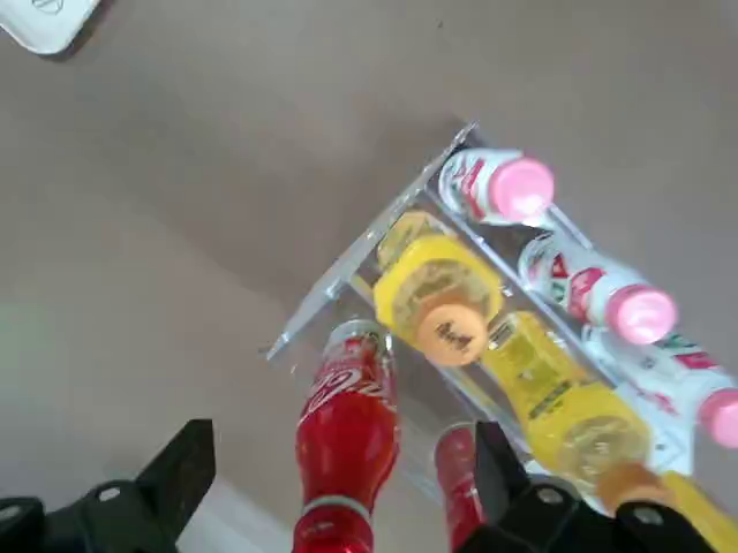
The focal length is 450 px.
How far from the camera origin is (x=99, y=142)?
1.573 feet

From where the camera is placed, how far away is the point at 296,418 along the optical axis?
0.545m

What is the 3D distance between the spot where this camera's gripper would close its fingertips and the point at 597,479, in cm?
15.1

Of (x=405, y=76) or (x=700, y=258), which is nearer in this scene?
(x=405, y=76)

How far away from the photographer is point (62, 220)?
19.71 inches

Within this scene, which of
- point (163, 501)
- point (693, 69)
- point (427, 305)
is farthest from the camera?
point (693, 69)

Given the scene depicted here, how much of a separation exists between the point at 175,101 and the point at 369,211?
0.234 meters

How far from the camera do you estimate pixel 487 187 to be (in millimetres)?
296

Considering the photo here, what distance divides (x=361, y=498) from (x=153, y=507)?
0.063 m

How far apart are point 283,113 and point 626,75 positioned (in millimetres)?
350

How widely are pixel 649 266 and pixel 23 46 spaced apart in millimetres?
701

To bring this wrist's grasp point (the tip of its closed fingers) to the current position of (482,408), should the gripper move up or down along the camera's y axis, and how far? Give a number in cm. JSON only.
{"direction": "down", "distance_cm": 4.4}

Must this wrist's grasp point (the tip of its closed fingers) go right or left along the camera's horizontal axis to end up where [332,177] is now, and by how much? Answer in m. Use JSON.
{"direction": "left", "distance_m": 0.033}

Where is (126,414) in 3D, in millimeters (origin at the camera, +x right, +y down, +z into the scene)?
(-305, 164, 553)

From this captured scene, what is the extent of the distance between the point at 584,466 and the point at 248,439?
42.5cm

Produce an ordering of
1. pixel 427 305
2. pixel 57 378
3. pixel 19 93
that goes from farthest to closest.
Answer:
pixel 57 378 > pixel 19 93 > pixel 427 305

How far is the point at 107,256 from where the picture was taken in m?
0.508

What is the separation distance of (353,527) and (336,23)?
18.04 inches

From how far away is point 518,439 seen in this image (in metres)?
0.303

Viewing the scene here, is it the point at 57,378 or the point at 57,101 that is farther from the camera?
the point at 57,378

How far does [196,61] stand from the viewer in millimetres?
457

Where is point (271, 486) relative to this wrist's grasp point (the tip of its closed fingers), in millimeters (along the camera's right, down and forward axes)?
(-119, 210, 412)

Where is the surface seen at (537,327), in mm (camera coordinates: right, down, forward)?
(140, 38, 373)

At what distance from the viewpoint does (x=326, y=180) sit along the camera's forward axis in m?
0.480

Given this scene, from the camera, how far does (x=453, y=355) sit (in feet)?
0.633

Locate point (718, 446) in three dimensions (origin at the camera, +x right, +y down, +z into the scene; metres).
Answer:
(0.419, 0.197, 0.534)
